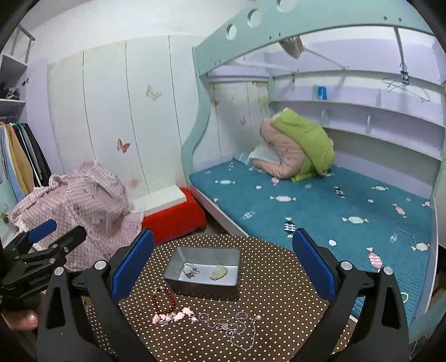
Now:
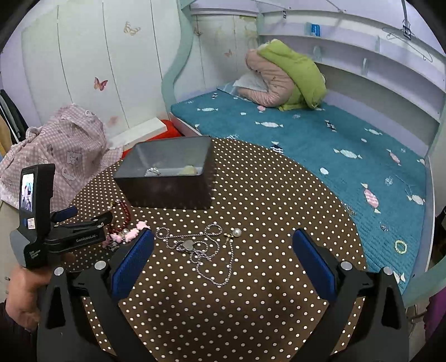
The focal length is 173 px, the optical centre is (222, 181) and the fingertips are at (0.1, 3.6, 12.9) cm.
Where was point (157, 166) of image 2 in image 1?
[193, 261]
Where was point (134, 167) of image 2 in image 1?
[174, 261]
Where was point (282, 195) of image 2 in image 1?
[295, 291]
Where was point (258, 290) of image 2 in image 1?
[271, 351]
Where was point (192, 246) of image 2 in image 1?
[227, 327]
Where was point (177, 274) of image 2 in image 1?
[216, 344]
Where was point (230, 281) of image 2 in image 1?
[253, 347]
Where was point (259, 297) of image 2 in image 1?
[272, 355]
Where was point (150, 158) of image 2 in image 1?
[187, 255]
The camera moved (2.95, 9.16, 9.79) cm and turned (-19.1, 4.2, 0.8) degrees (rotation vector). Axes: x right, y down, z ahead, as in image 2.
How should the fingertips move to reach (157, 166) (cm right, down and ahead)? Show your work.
In image 1: (193, 261)
Lens distortion: too large to triangulate
Depth ≈ 32.0 cm
Right of the camera ≈ -12.8 cm
Down from the camera ≈ -3.0 cm
Offset = (right, down, depth) - fingertips = (-12.8, -3.0, 32.0) - (0.1, 3.6, 12.9) = (-12.9, -6.6, 19.1) cm
Between the fingers? no
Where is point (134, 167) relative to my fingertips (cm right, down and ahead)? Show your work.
In image 1: (174, 261)
Lens distortion: too large to triangulate
Depth ≈ 27.4 cm
Right of the camera ≈ -15.6 cm
Down from the camera ≈ -2.5 cm
Offset = (right, down, depth) - fingertips = (-15.6, -2.5, 27.4) - (0.1, 3.6, 12.9) = (-15.7, -6.1, 14.5) cm
Between the fingers? no
